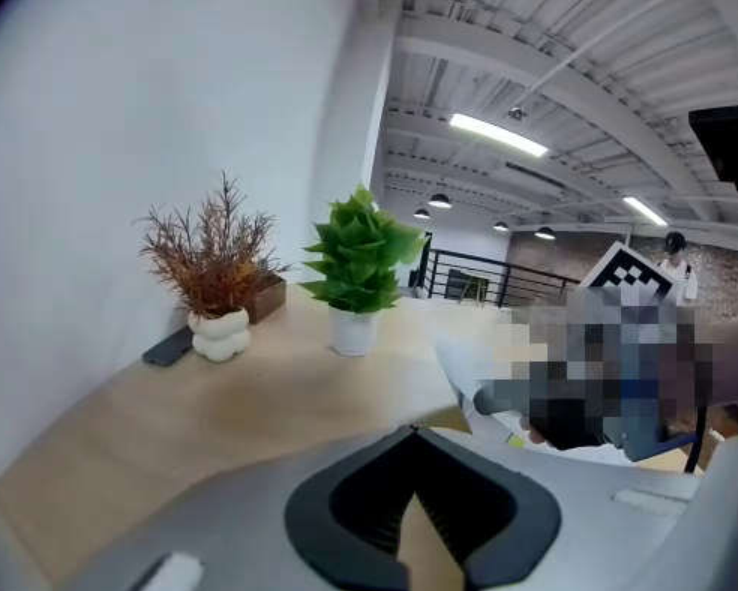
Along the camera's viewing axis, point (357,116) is 121 cm out.
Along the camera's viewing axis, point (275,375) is 35 cm out.
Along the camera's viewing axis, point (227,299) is 35 cm out.
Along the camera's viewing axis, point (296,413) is 28 cm out.
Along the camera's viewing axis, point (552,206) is 390 cm out.
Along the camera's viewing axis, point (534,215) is 444 cm out.
